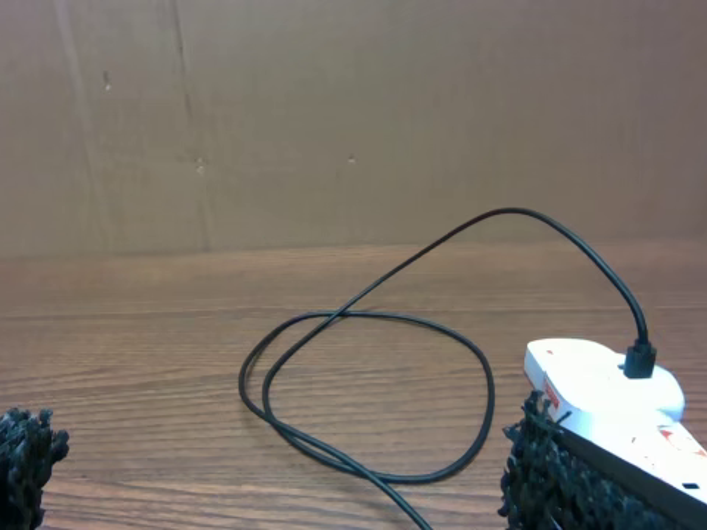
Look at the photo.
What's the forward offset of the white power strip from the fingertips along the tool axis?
0.139 m
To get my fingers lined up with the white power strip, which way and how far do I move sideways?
Right: 0.191 m
